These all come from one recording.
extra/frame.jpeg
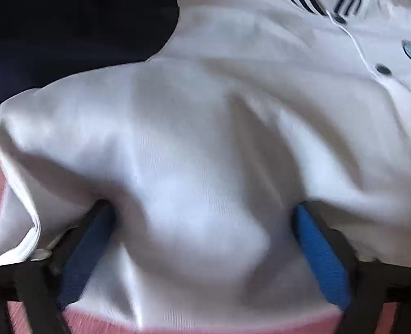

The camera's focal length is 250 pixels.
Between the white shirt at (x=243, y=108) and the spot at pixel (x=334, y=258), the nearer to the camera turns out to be the spot at pixel (x=334, y=258).
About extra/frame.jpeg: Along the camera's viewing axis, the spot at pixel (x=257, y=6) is 23.3 centimeters out.
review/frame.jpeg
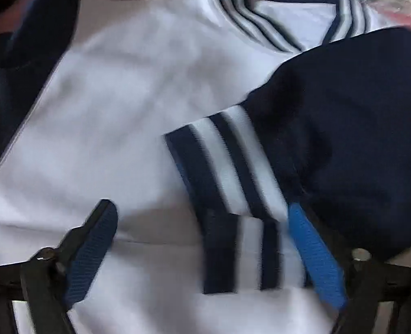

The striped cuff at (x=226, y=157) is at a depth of 13.4 centimeters.
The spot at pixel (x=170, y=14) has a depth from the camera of 18.5 centimeters.
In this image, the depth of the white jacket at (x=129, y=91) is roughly 14.9 centimeters.
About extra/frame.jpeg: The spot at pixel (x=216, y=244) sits 9.9 centimeters from the camera.
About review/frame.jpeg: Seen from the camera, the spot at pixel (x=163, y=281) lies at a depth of 10.7 centimeters.
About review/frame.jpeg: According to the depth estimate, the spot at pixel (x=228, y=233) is 11.9 centimeters from the camera.
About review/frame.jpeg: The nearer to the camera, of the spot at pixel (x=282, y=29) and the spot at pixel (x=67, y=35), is the spot at pixel (x=67, y=35).
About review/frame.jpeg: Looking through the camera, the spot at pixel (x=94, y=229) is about 8.9 centimeters away.
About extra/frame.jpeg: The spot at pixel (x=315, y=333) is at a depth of 9.3 centimeters.
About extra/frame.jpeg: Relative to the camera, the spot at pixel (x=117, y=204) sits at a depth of 10.6 centimeters.
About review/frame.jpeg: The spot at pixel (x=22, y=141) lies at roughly 12.3 centimeters from the camera.
